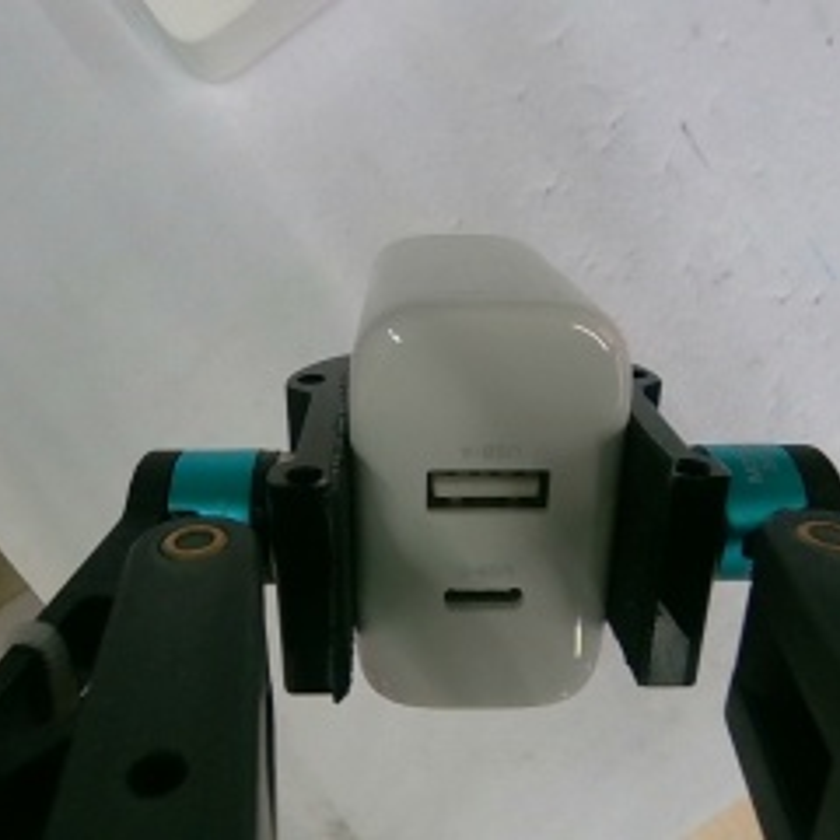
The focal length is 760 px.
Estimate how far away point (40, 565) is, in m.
0.228
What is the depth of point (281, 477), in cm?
8.1
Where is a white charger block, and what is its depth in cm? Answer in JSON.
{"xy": [491, 379], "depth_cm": 8.8}
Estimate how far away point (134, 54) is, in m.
0.214
